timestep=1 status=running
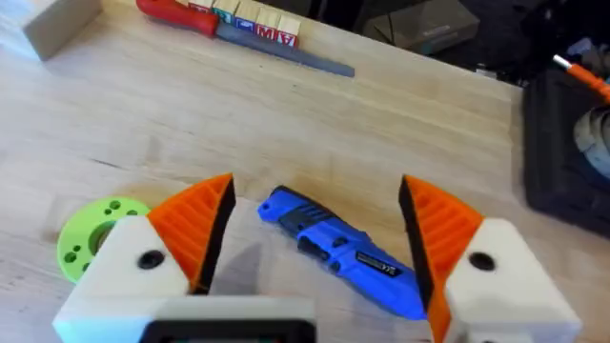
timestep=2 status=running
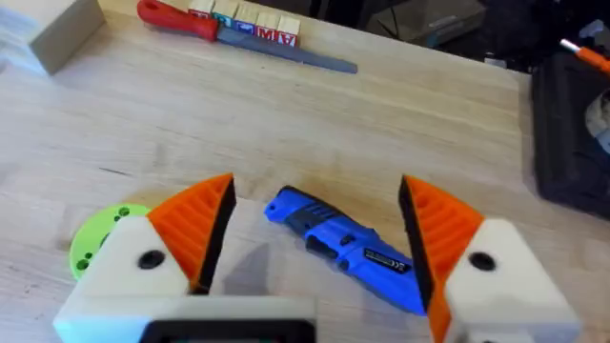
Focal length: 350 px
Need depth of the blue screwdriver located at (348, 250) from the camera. About 356 mm
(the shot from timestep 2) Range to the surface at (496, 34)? About 2098 mm
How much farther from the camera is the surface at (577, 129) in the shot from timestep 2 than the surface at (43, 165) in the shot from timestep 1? 97 mm
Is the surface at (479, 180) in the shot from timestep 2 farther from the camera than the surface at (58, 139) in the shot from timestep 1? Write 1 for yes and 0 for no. 1
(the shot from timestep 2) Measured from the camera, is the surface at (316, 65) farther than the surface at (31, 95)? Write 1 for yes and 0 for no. 1
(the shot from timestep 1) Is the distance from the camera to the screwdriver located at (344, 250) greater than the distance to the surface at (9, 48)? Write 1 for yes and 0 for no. 0
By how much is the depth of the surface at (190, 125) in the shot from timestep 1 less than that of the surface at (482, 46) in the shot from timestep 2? 1606 mm
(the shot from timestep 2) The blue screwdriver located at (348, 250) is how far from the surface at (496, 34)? About 2234 mm
